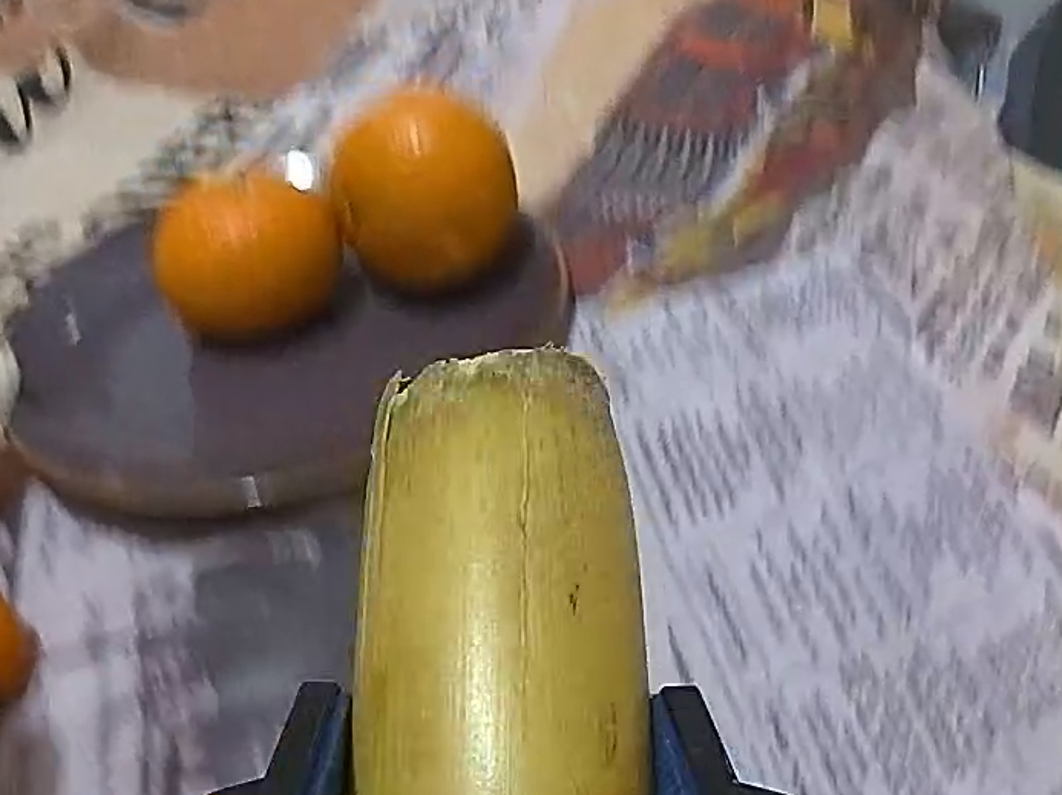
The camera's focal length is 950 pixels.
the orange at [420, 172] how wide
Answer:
6.0 cm.
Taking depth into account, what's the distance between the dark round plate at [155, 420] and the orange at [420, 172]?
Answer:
11.5 cm.
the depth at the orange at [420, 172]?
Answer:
28.8 cm.
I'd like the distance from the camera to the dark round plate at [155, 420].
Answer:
28.8 cm.
